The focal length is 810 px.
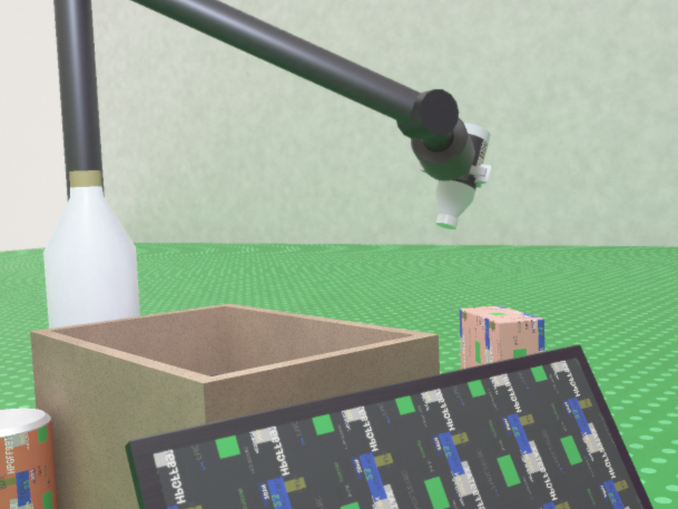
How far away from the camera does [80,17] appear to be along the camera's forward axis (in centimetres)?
92.8

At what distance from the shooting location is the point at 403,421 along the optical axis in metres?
0.43

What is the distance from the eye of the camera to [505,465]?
45.2 centimetres

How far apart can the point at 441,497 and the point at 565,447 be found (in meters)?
0.10

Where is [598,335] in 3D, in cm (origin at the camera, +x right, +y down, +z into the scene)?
(47.8, 15.0, 146.8)

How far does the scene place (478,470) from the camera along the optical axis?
1.449 feet

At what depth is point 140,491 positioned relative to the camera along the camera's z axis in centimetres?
35.4

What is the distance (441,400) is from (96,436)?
296mm

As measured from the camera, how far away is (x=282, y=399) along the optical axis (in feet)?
1.70

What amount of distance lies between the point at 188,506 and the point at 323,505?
0.07 m

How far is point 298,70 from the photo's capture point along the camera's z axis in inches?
37.20

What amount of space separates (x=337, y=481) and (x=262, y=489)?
0.04 meters

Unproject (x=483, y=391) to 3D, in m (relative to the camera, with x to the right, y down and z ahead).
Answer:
(0.085, 0.080, 0.470)

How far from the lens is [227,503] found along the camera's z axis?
368 millimetres

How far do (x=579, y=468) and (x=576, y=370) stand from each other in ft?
0.22

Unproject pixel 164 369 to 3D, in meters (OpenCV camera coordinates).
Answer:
(-0.113, 0.074, 0.527)

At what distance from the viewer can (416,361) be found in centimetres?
59.2
